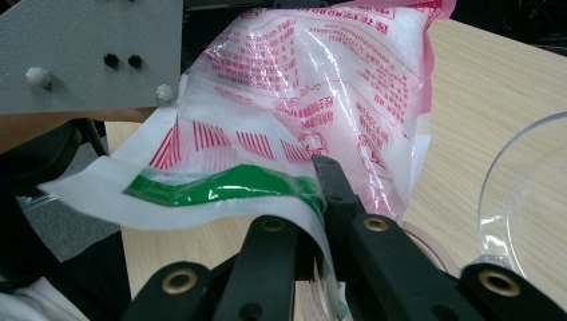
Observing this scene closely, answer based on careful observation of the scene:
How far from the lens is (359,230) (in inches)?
2.71

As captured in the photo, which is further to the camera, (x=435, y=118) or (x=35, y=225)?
(x=35, y=225)

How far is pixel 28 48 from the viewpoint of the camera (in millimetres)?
81

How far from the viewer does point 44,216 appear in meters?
1.208

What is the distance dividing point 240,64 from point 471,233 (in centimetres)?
23.4

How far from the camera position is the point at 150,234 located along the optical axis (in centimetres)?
28.8

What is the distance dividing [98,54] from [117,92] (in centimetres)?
1.3

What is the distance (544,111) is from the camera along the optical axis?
1.084 feet

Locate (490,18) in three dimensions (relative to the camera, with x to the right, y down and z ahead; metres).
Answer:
(0.953, -0.654, 1.327)

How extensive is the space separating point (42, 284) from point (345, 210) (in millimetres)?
409

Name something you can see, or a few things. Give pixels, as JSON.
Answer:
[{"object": "green band", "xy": [221, 186]}]

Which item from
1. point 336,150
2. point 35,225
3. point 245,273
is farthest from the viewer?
point 35,225

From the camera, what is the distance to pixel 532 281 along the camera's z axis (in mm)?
214

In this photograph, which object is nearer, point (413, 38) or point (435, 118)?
point (413, 38)

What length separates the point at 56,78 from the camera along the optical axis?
0.087 metres

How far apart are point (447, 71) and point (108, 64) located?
436 mm

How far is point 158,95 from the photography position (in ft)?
0.279

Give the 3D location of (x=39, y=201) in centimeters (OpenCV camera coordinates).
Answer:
(-107.0, 18.1, 126.7)
